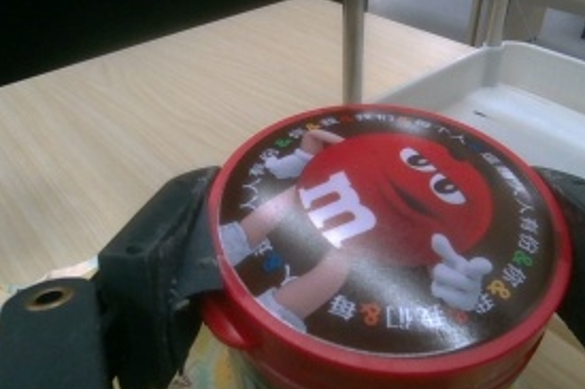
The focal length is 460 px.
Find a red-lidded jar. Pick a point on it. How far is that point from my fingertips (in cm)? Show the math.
Where the fingertips would meet: at (367, 190), depth ≈ 11.2 cm
Red-lidded jar: at (392, 243), depth ≈ 7.6 cm
Forward = object depth − fingertip depth = 7.6 − 11.2 = -3.6 cm
Right of the fingertips ≈ 0.1 cm
Down from the fingertips ≈ 0.7 cm
Total distance = √(forward² + right² + down²) = √((-3.6)² + 0.1² + 0.7²) = 3.7 cm
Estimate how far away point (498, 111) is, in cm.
37.3
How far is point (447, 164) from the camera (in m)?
0.091
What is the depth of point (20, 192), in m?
0.351
